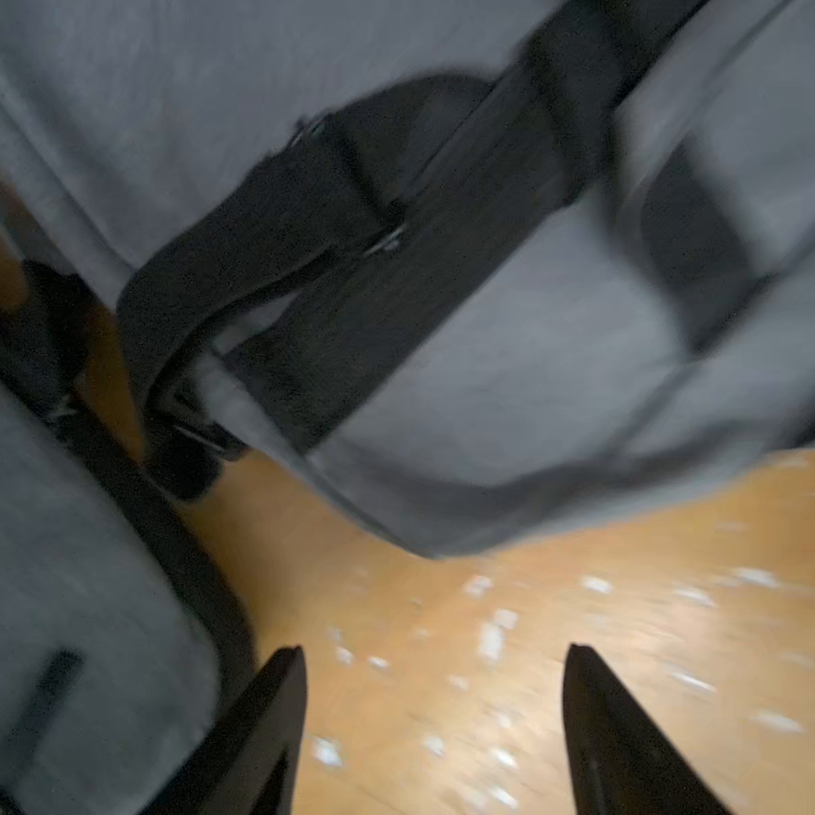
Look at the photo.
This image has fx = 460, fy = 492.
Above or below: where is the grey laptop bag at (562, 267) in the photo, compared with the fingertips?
above

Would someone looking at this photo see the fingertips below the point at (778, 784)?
no

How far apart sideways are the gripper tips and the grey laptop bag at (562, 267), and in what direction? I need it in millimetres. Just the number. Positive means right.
+46

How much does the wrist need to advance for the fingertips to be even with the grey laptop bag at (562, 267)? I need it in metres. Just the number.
0.083

